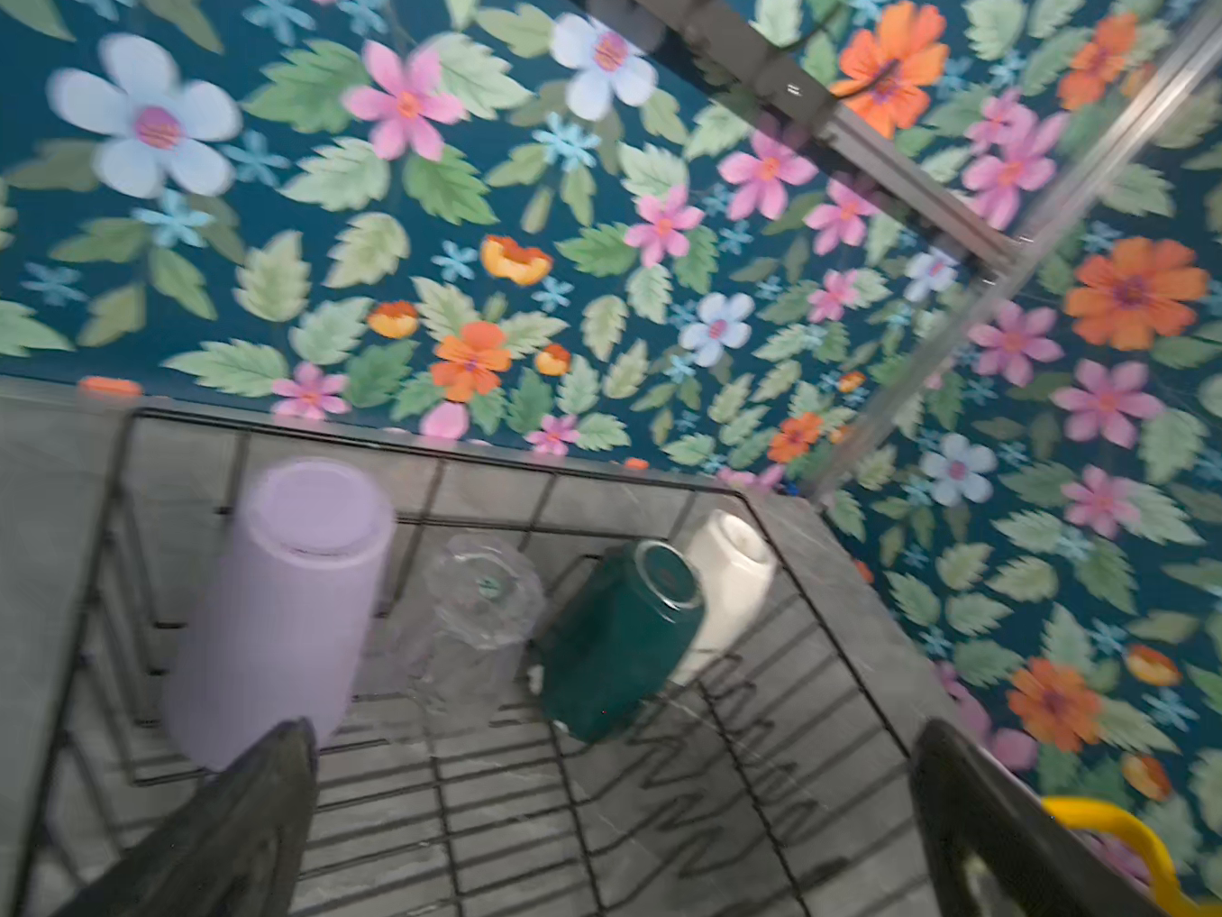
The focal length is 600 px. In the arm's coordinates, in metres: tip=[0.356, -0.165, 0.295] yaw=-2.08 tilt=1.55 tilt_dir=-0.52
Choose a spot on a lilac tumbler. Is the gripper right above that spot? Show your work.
Lilac tumbler: pixel (276, 632)
Where the gripper would land: below the image
Gap right in the image ~ -0.070 m
Gap up in the image ~ 0.121 m
Image right, in the arm's axes = (cos(yaw), sin(yaw)) = (cos(-2.08), sin(-2.08)) = (-0.487, -0.873)
Image up, in the arm's axes = (-sin(yaw), cos(yaw)) = (0.873, -0.487)
Move = gap right * image right + gap up * image up = -0.070 * (-0.487, -0.873) + 0.121 * (0.873, -0.487) = (0.140, 0.002) m
New position = tip + move = (0.356, -0.165) + (0.140, 0.002) = (0.496, -0.163) m
Distance to move = sqrt(0.140**2 + 0.002**2) = 0.140 m
Lined up (within 0.02 m)? 0.140 >= 0.02, so no
